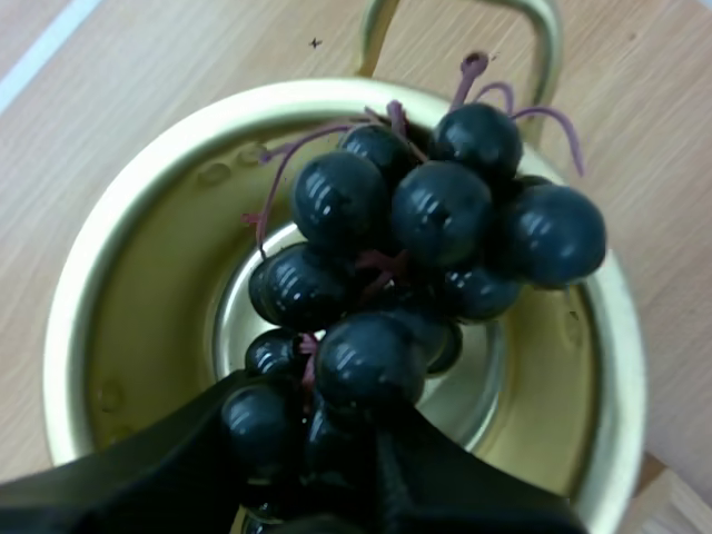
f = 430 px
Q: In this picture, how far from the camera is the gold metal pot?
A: Around 15.1cm
